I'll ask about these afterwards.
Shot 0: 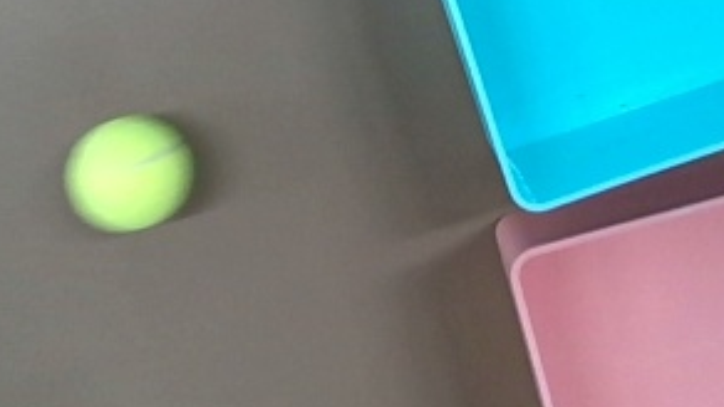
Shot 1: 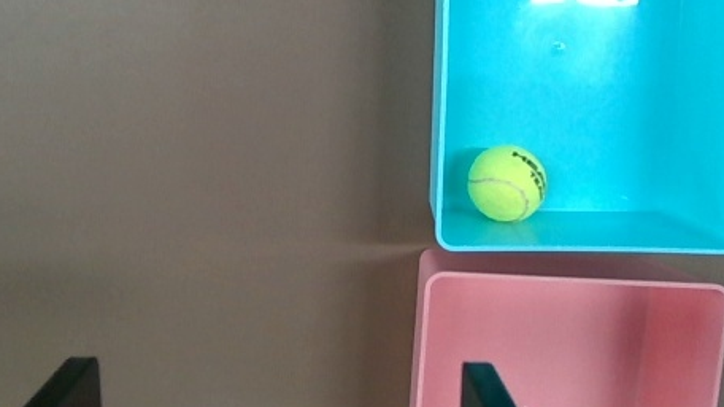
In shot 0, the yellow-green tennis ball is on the left.
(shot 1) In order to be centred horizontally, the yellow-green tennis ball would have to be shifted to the left.
